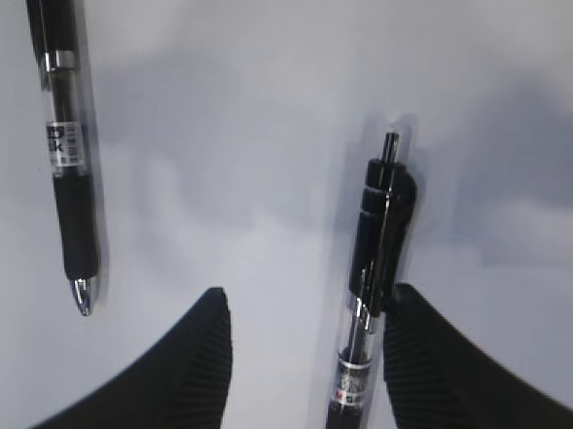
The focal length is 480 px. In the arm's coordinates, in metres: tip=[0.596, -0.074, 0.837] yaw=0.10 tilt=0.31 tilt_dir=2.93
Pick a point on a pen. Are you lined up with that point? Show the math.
Pen: at (49, 1)
Going straight down, the gripper lands at: (336, 238)
Error right in the image: about -0.096 m
Error up in the image: about 0.073 m
Image right, in the arm's axes = (cos(yaw), sin(yaw)) = (cos(0.10), sin(0.10)) = (0.995, 0.100)
Image up, in the arm's axes = (-sin(yaw), cos(yaw)) = (-0.100, 0.995)
Move = error right * image right + error up * image up = -0.096 * (0.995, 0.100) + 0.073 * (-0.100, 0.995) = (-0.103, 0.063) m
Goal = tip + move = (0.596, -0.074) + (-0.103, 0.063) = (0.493, -0.011) m
Distance to move = sqrt((-0.103)^2 + 0.063^2) = 0.121 m
Lined up (within 0.02 m)? 0.121 >= 0.02, so no
